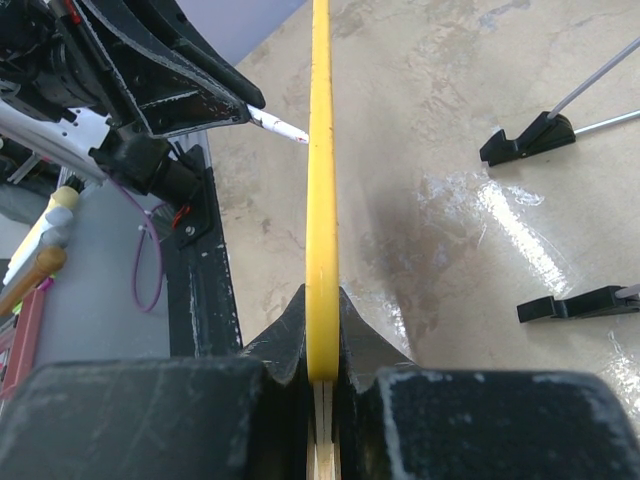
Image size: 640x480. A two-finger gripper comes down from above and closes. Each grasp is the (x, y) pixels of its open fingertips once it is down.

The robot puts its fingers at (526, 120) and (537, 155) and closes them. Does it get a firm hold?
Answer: Yes

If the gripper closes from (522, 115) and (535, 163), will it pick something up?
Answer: Yes

